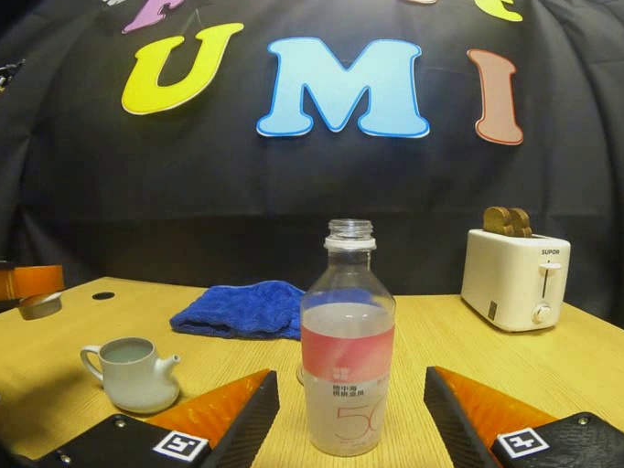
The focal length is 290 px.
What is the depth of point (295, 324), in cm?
39.7
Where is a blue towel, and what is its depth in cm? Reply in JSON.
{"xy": [252, 311], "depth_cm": 41.5}
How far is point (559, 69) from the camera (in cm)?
54.4
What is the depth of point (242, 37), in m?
0.49
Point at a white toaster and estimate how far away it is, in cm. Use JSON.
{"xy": [516, 265], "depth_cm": 37.7}
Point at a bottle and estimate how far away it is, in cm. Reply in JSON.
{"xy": [345, 303], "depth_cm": 15.3}
